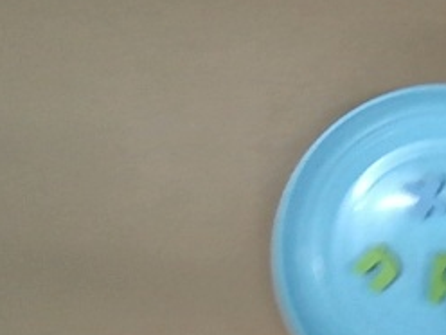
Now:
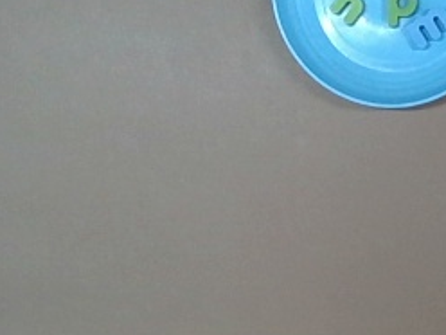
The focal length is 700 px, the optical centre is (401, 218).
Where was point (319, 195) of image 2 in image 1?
out of view
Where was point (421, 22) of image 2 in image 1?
out of view
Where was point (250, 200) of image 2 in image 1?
out of view
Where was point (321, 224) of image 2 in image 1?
out of view
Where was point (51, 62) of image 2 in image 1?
out of view
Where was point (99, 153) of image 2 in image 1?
out of view
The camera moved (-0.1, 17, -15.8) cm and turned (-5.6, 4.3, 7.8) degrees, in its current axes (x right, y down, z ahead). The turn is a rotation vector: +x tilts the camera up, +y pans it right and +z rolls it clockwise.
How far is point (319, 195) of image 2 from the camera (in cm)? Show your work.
In image 1: out of view, so can't triangulate
Depth by eye ≈ 62.1 cm
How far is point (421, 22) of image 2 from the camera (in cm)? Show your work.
In image 1: out of view, so can't triangulate
Depth by eye ≈ 58.7 cm
